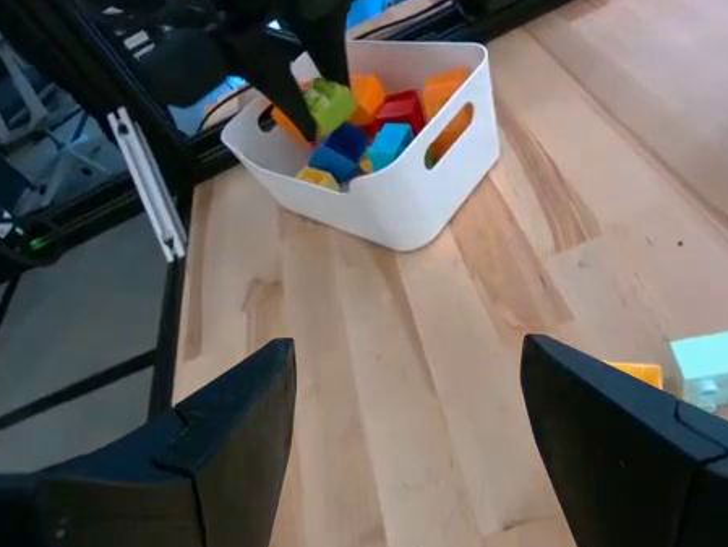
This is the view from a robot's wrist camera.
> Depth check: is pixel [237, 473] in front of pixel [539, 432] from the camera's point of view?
Yes.
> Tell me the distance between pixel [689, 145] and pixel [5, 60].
~296.5 centimeters.
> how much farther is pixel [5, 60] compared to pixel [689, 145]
~211.2 centimeters.
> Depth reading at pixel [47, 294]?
~228.2 centimeters.
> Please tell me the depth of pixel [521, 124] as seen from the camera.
~42.0 centimeters.
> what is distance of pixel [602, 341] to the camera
~27.9 centimeters.
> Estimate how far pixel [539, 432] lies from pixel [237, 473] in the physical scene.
~6.2 centimeters.
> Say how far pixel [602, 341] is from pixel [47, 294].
~249.9 centimeters.
